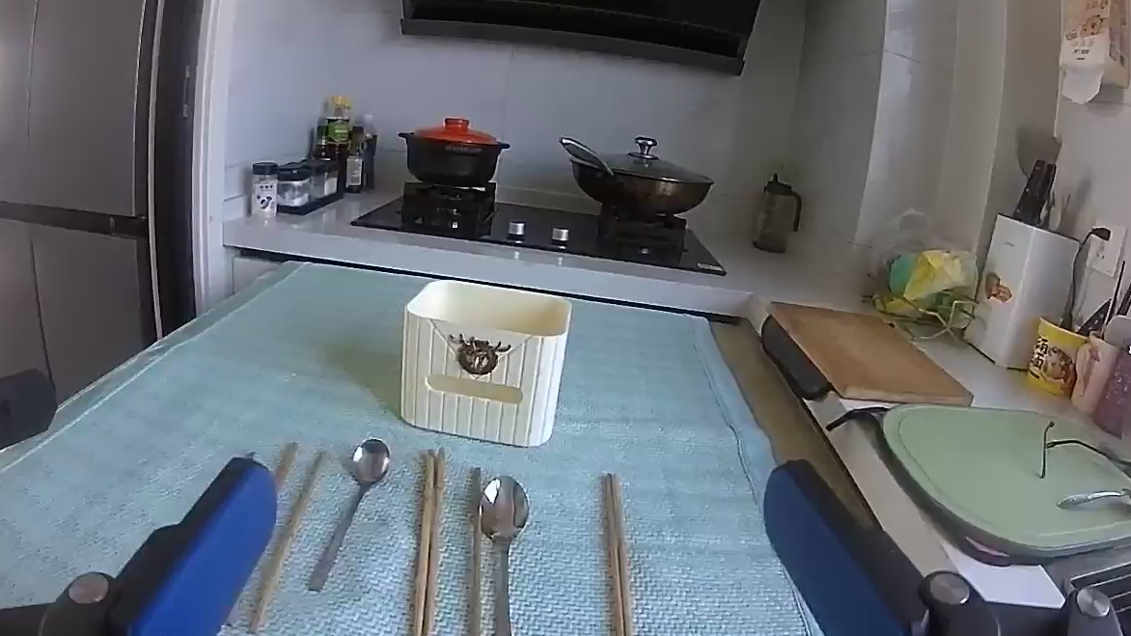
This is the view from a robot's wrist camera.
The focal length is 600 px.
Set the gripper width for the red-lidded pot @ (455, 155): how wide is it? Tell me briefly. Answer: Somewhere near 0.20 m.
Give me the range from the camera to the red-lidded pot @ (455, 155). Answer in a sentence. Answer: I'd say 1.24 m.
